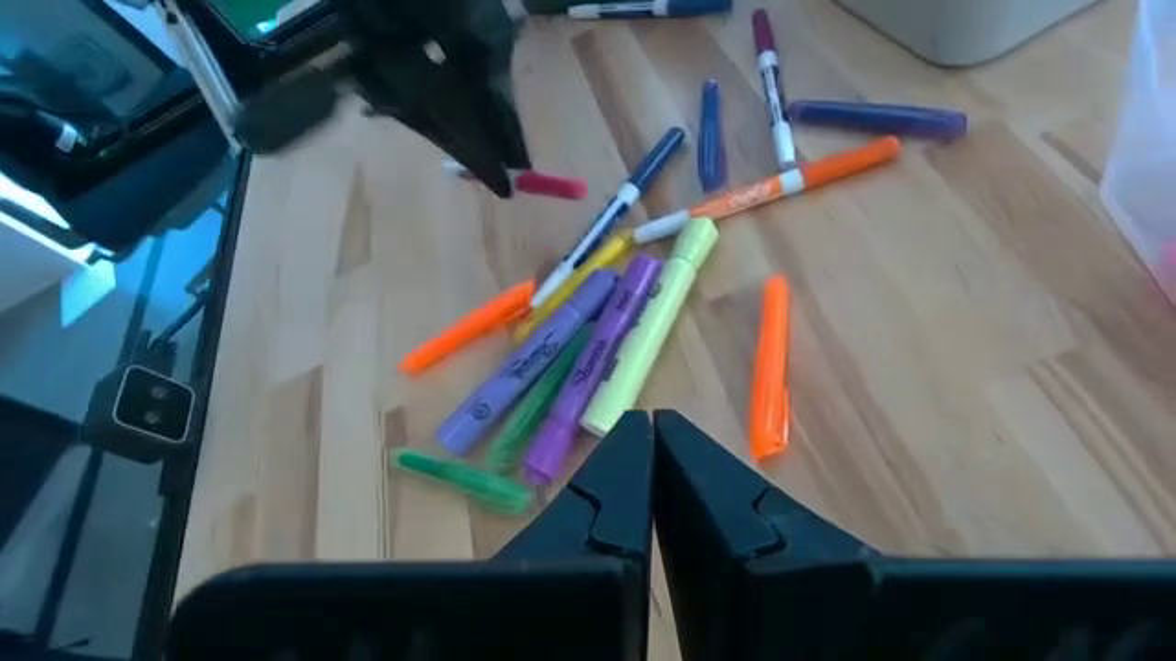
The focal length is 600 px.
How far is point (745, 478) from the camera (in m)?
0.077
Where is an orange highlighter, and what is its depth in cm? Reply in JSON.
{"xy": [768, 373], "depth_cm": 25.1}
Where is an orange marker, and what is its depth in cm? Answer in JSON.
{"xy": [508, 305], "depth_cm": 32.7}
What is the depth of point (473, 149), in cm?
29.1
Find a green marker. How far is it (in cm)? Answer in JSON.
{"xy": [487, 487], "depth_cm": 27.2}
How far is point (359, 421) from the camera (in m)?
0.334
